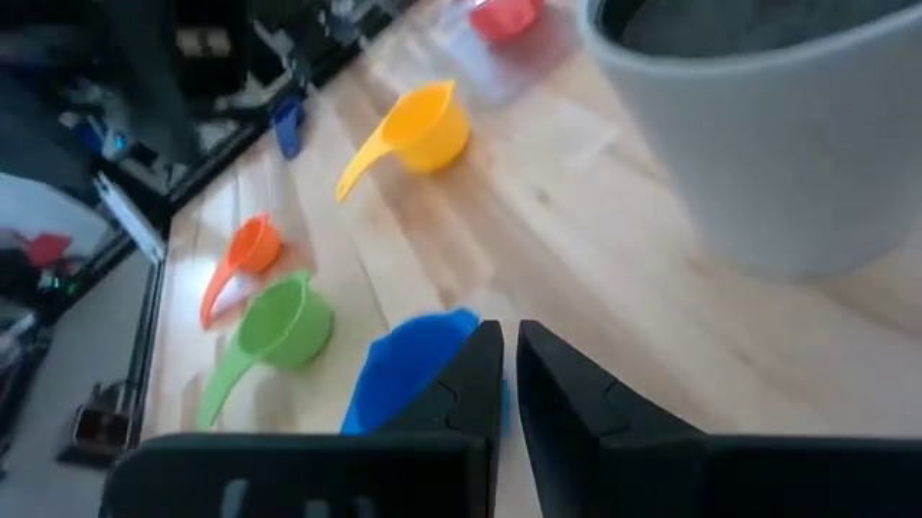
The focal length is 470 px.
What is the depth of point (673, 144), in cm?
17.5
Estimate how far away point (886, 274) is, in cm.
20.0
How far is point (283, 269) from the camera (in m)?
0.476
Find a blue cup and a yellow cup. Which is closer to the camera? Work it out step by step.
Blue cup: pixel (411, 353), depth ≈ 26.2 cm
Yellow cup: pixel (434, 110), depth ≈ 42.7 cm
Compare the depths: 26.2 < 42.7
Closer: blue cup
